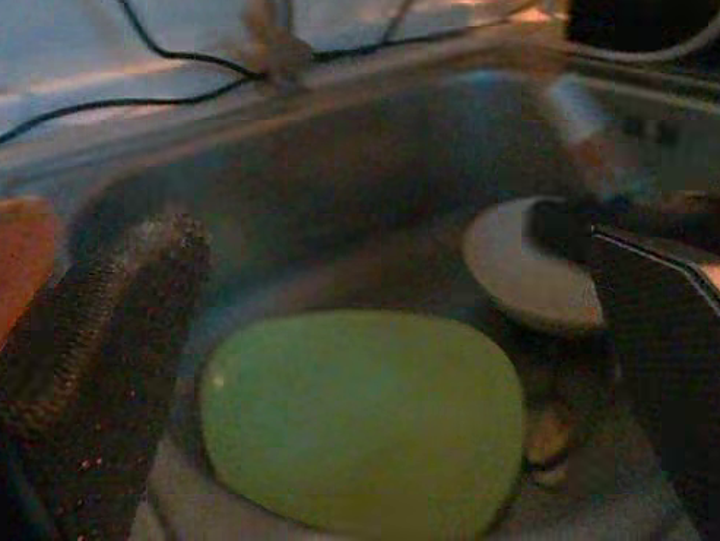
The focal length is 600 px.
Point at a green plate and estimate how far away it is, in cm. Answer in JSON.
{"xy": [365, 417], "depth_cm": 42.5}
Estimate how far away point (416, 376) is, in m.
0.456
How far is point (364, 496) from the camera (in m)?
0.375
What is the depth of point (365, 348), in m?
0.481
